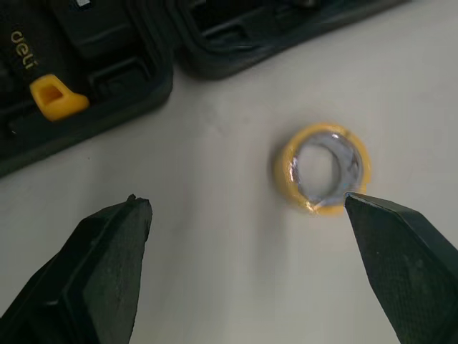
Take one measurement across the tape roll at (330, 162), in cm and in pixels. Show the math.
Physical size ≈ 4.8 cm
Opposite edges: (292, 202), (357, 136)
Apparent size = √((357 − 292)² + (202 − 136)²) = 93 px
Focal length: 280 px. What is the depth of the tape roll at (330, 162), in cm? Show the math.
Depth = focal length × physical size ÷ apparent size = 280 × 4.8 ÷ 93 = 14.5 cm
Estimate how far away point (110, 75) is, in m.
0.140
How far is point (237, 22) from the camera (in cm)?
14.2
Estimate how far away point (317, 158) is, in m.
0.149
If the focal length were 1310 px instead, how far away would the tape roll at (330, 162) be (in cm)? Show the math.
Depth = focal length × physical size ÷ apparent size = 1310 × 4.8 ÷ 93 = 67.6 cm
